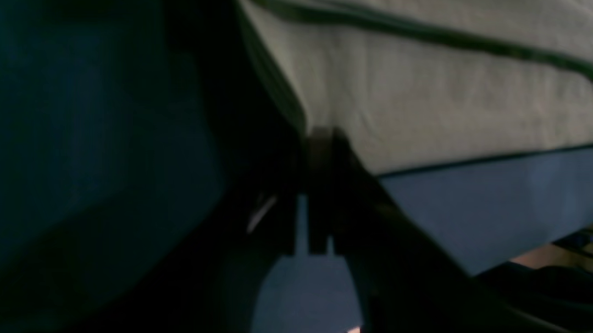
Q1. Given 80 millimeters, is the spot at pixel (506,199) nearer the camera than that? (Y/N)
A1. N

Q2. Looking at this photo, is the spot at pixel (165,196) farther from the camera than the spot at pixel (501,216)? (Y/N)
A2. N

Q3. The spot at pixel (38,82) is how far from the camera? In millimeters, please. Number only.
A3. 82

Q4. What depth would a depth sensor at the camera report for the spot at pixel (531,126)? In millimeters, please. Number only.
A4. 179

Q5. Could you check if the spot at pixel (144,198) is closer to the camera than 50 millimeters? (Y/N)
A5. N

